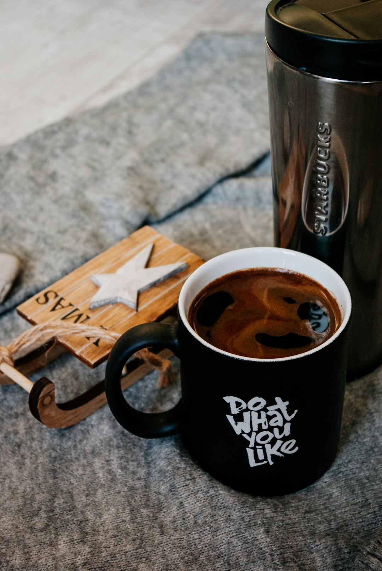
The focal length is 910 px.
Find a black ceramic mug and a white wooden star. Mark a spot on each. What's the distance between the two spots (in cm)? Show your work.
Black ceramic mug: at (246, 392), depth ≈ 40.3 cm
White wooden star: at (132, 280), depth ≈ 52.4 cm
Gap in the image plane ≈ 7.7 cm
Depth gap = 52.4 − 40.3 = 12.1 cm
Total distance = √(gap in the image plane² + depth gap²) = √(7.7² + 12.1²) = 14.3 cm
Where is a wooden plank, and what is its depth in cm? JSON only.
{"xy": [117, 313], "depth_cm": 50.7}
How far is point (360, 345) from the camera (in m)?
0.487
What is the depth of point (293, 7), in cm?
41.5
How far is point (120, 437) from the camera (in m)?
0.491
